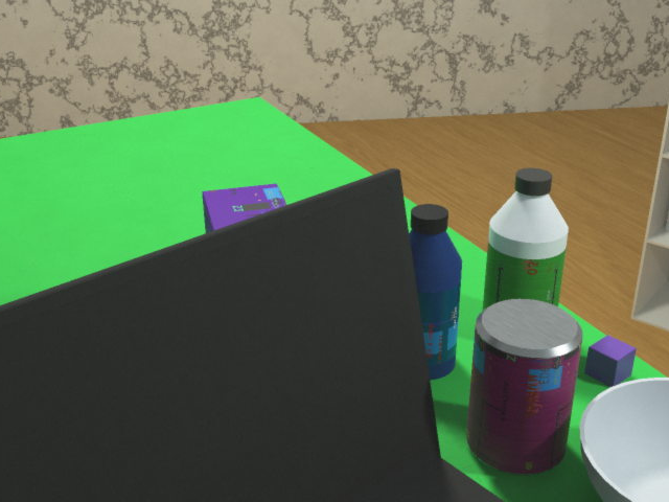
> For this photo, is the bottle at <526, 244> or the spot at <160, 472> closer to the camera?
The spot at <160, 472>
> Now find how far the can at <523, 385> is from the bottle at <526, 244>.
6.6 inches
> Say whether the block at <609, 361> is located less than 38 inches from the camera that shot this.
Yes
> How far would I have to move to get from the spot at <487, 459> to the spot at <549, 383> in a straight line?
3.3 inches
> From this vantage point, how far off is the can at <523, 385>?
23.2 inches
